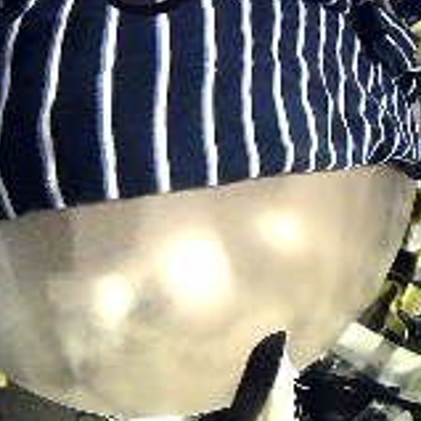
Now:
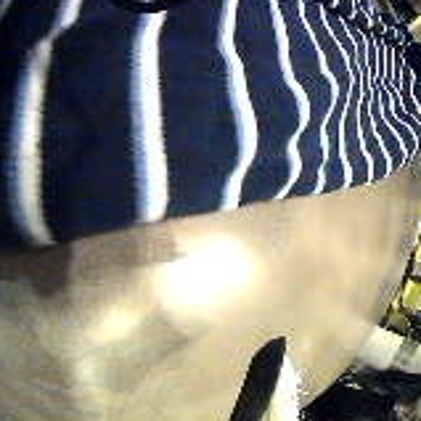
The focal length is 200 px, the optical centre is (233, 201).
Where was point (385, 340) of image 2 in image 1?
[361, 337]
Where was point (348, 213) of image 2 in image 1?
[298, 199]
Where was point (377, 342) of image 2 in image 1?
[352, 338]
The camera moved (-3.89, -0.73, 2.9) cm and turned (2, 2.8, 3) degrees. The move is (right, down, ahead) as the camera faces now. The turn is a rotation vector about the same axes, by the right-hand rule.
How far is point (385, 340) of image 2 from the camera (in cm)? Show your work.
Same point in image 1: (361, 337)
Lens distortion: too large to triangulate
Depth ~ 31.9 cm
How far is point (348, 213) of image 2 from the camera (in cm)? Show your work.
Same point in image 1: (298, 199)
Lens distortion: too large to triangulate
Depth ~ 13.7 cm
